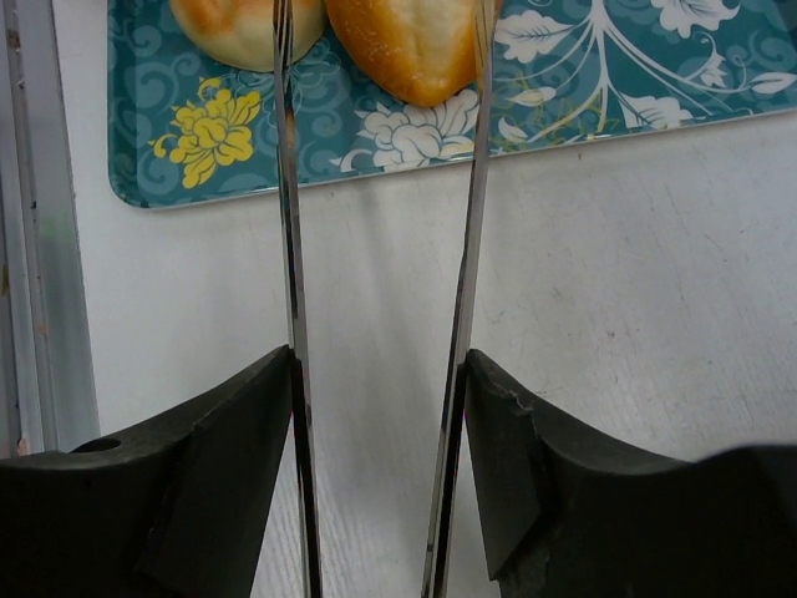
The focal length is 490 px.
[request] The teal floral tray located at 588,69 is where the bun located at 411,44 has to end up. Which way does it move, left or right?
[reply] right
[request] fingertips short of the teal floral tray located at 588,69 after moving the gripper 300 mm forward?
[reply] nope
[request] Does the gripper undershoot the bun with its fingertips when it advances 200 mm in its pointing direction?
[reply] nope
